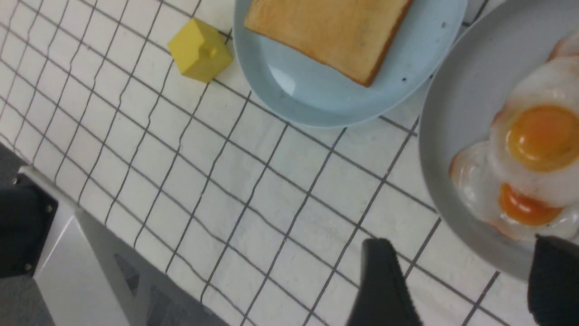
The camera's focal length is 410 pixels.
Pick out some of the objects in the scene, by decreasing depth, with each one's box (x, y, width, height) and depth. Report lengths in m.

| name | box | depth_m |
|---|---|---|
| yellow cube | [168, 18, 65, 65] | 0.350 |
| light blue plate | [233, 0, 234, 128] | 0.342 |
| bread slice | [245, 0, 168, 87] | 0.303 |
| gray plate | [419, 0, 160, 280] | 0.280 |
| fried egg | [449, 141, 130, 101] | 0.262 |
| fried egg | [489, 57, 90, 150] | 0.247 |

